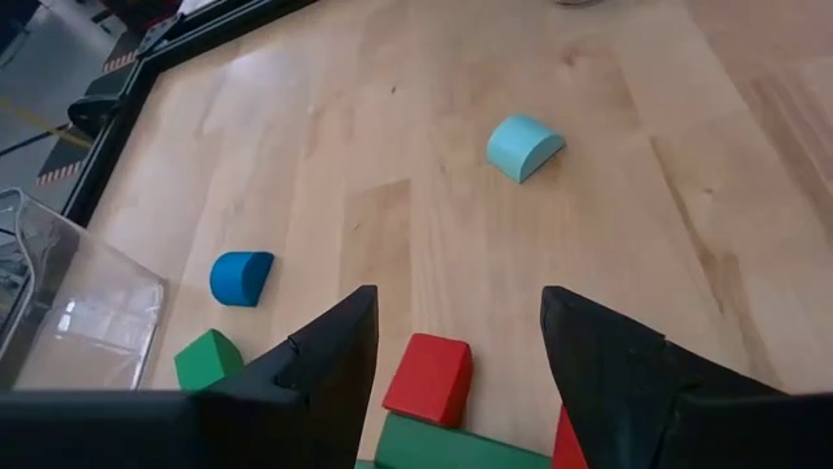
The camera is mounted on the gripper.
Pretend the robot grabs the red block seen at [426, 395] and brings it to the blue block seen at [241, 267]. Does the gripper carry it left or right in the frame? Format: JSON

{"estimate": "left"}

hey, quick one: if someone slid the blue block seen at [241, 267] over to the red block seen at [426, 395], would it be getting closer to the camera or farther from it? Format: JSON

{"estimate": "closer"}

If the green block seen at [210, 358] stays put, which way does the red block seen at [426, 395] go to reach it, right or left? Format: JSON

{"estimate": "left"}

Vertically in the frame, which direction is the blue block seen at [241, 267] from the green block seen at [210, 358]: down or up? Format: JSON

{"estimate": "up"}

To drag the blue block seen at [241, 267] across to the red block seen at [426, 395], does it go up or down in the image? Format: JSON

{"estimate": "down"}

